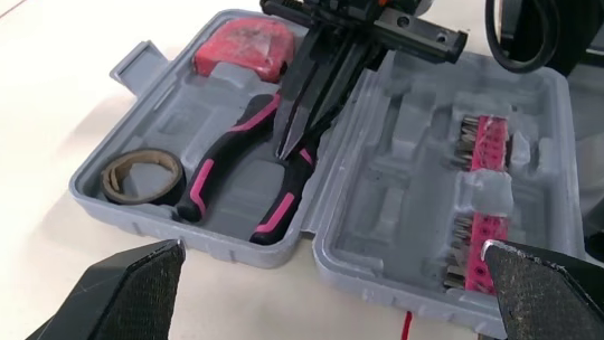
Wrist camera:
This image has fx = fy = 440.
Give your best guess for how wide the black tape roll is. Report lengths in centimeters. Leave out the unit.
4.5
